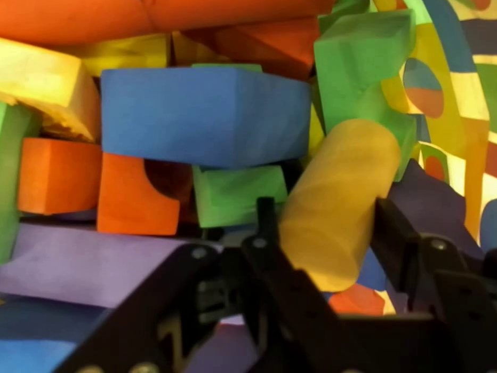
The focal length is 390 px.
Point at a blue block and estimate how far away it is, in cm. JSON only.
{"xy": [170, 114], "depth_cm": 16.3}
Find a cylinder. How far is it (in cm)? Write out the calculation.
Position in the image: (346, 165)
Opposite edges: (294, 186), (373, 215)
Apparent span = √((373 − 294)² + (215 − 186)²) = 84 px
Actual span ≈ 3.5 cm
Distance from the camera = focal length × actual span / apparent span = 390 × 3.5 / 84 = 16.2 cm
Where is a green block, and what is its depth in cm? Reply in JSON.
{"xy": [362, 58], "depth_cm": 18.0}
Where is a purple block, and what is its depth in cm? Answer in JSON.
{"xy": [85, 263], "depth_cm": 20.4}
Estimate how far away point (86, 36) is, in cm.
17.5
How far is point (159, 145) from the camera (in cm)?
16.8
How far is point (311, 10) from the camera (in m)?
0.17
